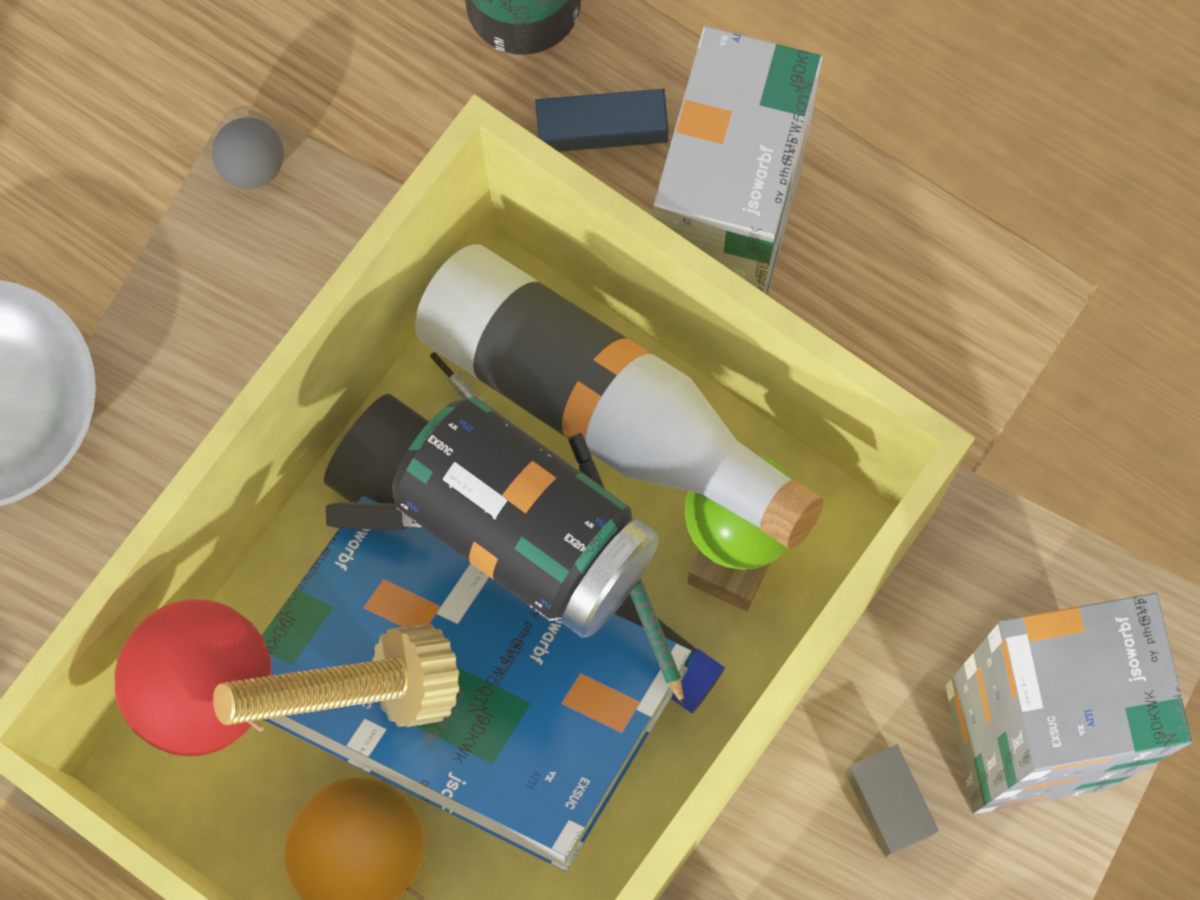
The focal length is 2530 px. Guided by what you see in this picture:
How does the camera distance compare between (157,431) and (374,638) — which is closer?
(374,638)

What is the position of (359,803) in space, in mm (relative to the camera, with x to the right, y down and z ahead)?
(-121, 178, 1279)

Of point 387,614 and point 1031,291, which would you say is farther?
point 1031,291

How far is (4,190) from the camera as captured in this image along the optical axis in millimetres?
1432

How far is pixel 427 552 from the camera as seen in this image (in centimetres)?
130.7

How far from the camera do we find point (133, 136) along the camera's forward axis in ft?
4.719

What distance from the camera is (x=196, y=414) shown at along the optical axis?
1.399m

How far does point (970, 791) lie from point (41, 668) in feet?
1.594

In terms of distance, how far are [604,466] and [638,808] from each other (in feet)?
0.613

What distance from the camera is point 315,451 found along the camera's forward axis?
1369 millimetres

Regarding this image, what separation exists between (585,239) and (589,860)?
1.071 feet

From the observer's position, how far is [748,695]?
1.356m

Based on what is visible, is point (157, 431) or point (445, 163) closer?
point (445, 163)

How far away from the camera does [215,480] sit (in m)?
1.237

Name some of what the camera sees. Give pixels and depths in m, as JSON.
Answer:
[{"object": "ball", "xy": [247, 153], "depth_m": 1.393}, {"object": "block", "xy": [603, 120], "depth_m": 1.416}]

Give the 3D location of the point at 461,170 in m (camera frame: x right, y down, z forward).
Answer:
(-0.070, -0.141, 1.280)

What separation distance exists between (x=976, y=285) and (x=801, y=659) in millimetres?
312

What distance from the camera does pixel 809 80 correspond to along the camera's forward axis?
1.264 m
